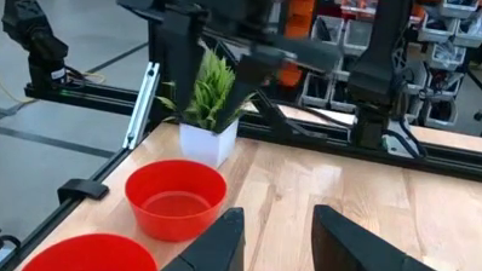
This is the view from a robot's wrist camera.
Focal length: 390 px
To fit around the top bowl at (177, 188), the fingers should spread 11.2 centimeters.
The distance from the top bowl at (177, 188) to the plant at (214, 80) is 15.1 centimeters.
